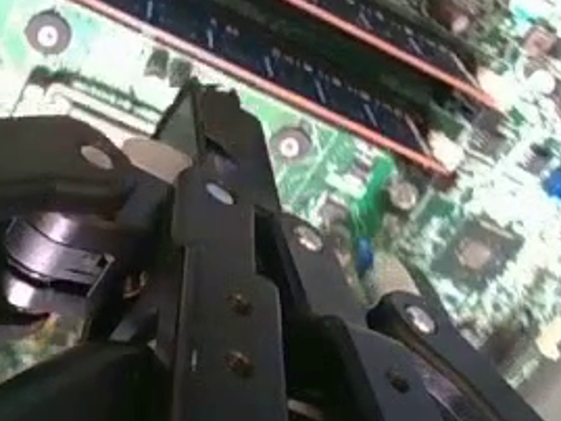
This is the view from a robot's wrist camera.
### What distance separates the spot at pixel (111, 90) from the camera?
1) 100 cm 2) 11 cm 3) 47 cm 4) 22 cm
4

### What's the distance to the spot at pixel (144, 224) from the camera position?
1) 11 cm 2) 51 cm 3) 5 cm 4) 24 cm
1

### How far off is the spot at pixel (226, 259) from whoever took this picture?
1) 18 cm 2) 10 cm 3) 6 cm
2

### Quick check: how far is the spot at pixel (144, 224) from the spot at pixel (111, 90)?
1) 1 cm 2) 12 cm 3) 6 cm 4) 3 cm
2

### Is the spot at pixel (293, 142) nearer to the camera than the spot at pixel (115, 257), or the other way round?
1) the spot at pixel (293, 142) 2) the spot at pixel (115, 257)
2

